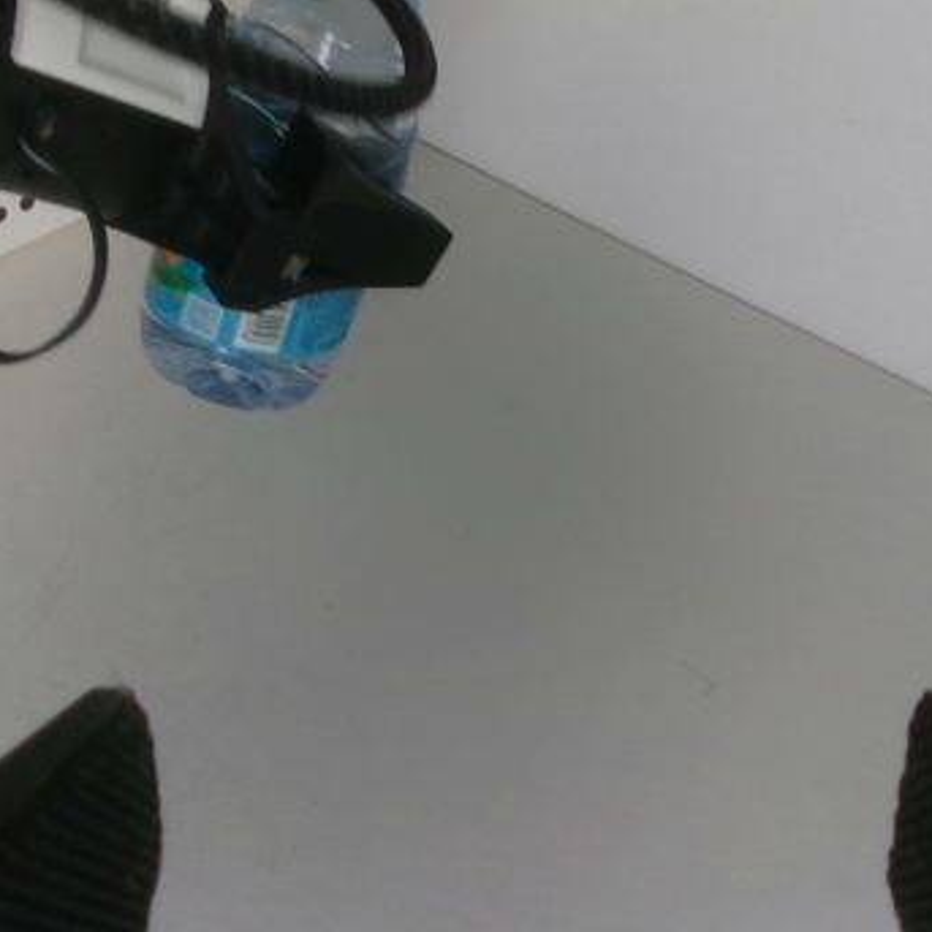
Could you work out how far sideways the hand has to go to line up with the bottle near (267, 294)? Use cm. No need to be exact. 6 to the left
